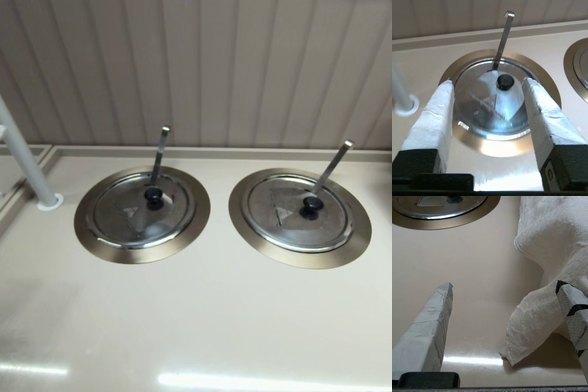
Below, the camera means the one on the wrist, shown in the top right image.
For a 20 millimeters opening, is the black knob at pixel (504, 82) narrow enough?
nope
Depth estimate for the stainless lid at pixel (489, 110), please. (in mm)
approx. 448 millimeters
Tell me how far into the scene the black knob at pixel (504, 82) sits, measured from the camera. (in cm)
approx. 46.6 centimeters
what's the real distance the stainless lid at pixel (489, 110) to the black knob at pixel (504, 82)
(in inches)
approx. 3.3 inches
